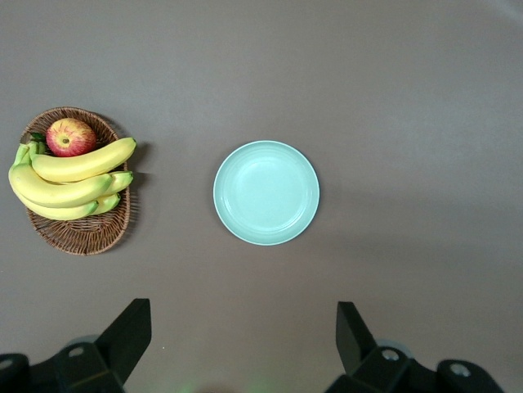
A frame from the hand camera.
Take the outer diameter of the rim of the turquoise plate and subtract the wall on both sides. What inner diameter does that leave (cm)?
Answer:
18 cm.
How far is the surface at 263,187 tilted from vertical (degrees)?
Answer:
89 deg.
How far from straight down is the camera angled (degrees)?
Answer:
9 deg.
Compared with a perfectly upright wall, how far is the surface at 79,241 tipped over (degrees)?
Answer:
49 deg.
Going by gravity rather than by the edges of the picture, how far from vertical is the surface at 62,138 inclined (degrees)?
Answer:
79 deg.
